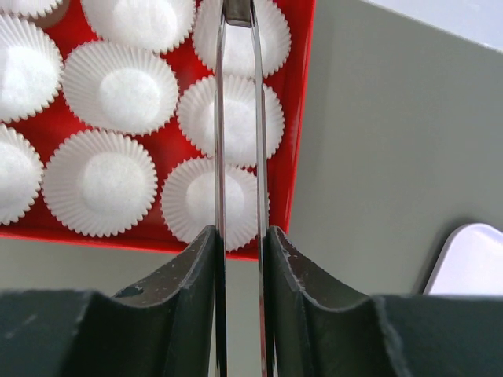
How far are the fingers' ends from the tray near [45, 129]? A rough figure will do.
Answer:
180 mm.
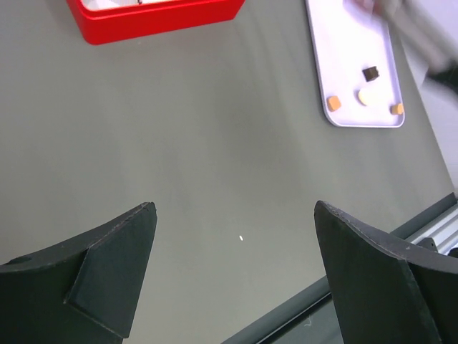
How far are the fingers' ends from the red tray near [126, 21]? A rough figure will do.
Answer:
324 mm.
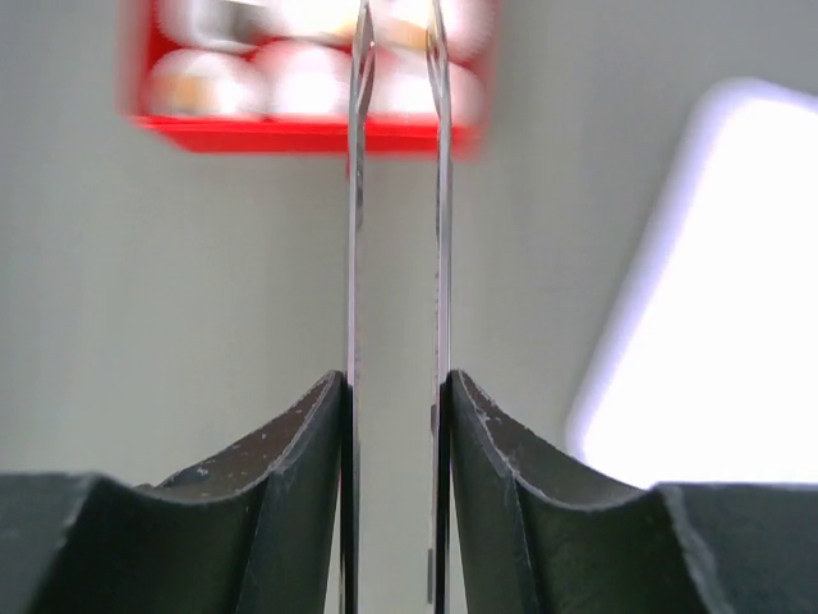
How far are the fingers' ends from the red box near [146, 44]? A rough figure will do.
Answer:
387 mm.
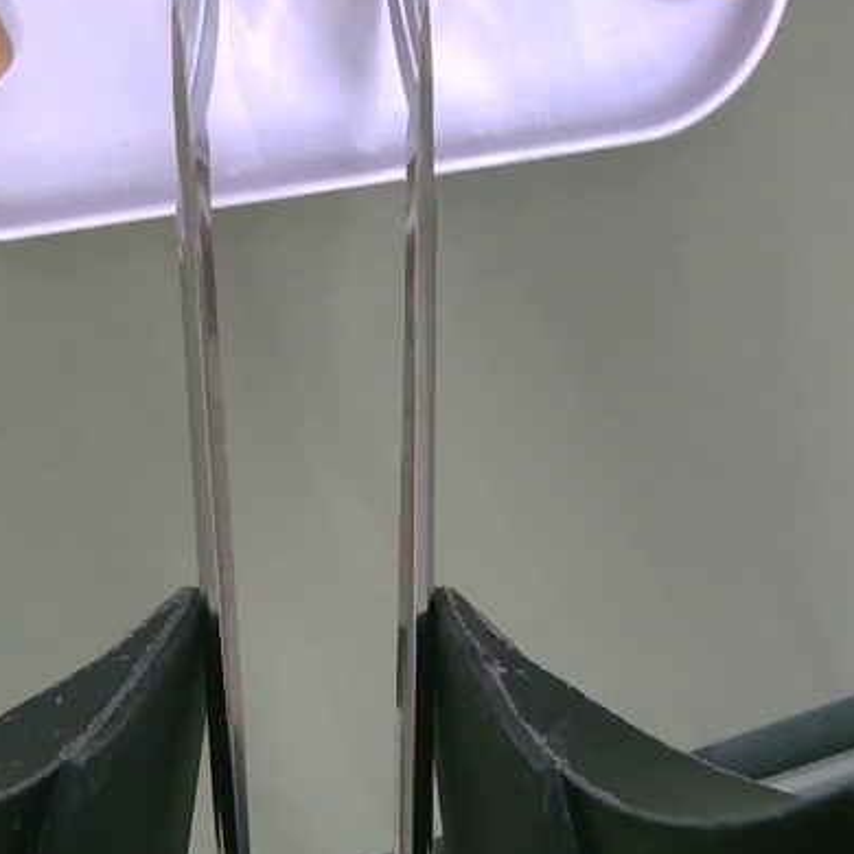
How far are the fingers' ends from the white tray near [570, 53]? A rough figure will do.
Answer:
148 mm.
